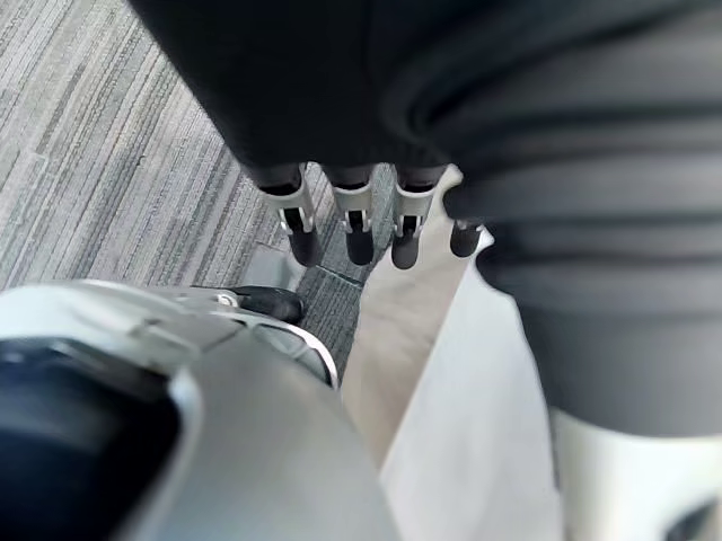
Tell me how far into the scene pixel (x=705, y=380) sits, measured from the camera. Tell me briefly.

61 mm.

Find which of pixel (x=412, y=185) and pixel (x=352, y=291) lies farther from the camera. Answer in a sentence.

Pixel (x=352, y=291) is the farther one.

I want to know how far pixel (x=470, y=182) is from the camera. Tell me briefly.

Around 66 mm.

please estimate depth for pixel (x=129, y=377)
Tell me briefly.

Roughly 100 mm from the viewpoint.

